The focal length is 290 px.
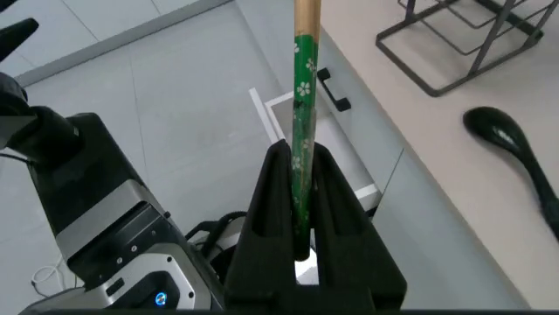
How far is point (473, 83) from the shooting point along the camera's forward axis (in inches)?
13.05

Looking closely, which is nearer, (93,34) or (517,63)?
(517,63)

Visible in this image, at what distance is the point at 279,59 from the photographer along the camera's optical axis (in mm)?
950

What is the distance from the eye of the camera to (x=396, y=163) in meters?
0.402

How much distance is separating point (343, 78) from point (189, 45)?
1409 mm

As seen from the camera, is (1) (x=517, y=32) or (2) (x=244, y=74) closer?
(1) (x=517, y=32)

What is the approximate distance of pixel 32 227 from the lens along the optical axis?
1370 millimetres

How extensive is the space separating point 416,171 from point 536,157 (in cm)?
11.4

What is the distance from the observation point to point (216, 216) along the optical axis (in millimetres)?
1169

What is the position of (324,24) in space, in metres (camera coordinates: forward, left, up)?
(0.423, -0.072, 0.199)

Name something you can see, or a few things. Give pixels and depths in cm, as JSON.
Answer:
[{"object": "chopstick", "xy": [305, 79], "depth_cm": 9.4}]

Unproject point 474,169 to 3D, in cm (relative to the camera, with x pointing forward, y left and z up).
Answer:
(28.7, -20.3, -1.2)

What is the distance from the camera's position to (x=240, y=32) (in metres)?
1.566

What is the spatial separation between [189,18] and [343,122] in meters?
1.561

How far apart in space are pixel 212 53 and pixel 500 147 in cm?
150.0

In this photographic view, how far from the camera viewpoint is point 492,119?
0.283 meters

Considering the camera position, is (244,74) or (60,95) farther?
(60,95)

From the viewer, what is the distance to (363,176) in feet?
2.375
